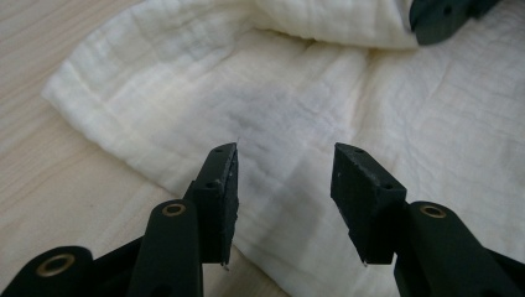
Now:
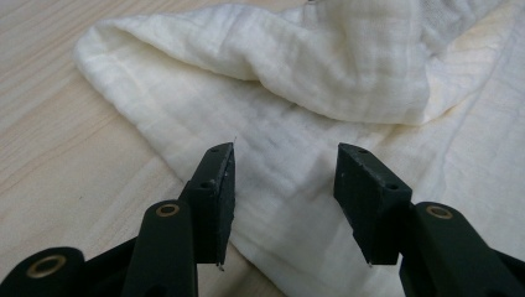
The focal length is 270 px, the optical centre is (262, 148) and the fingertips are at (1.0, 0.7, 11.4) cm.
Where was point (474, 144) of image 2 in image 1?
[441, 147]
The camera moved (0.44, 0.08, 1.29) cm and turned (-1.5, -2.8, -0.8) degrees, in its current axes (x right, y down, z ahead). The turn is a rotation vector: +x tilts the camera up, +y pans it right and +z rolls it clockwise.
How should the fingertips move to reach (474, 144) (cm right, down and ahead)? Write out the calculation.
Match in image 1: (441, 147)
Lens distortion: small, but the point shifts too little to triangulate reliably
Depth by eye ≈ 12.5 cm
Right of the camera ≈ 10.0 cm
Down from the camera ≈ -0.2 cm
Offset = (right, down, depth) - fingertips = (10.0, -0.2, 12.5) - (1.0, 0.7, 11.4) = (9.0, -0.9, 1.1) cm
Is that point where the fingertips would close? no
